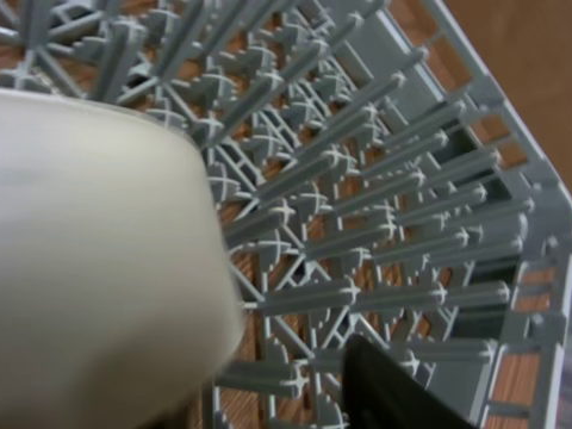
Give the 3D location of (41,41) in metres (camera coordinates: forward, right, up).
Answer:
(0.196, -0.131, 0.093)

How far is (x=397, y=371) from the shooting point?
0.075 metres

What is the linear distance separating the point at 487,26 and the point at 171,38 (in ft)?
1.390

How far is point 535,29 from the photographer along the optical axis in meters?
0.451

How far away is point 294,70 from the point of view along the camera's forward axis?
0.242 metres

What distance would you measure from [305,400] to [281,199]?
135mm

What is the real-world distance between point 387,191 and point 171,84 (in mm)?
159

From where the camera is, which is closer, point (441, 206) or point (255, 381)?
point (255, 381)

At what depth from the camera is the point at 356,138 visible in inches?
13.26

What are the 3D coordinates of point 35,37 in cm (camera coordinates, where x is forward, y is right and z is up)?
(19.2, -13.2, 9.3)

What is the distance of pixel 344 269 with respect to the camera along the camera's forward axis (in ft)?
0.947

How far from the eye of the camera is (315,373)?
0.259m

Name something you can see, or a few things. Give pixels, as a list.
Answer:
- white bowl (33, 238)

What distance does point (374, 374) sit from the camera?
0.074 m

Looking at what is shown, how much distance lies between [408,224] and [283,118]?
143mm

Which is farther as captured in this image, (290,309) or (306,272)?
(306,272)

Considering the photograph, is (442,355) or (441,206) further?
(441,206)

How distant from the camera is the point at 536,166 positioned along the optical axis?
0.365 meters
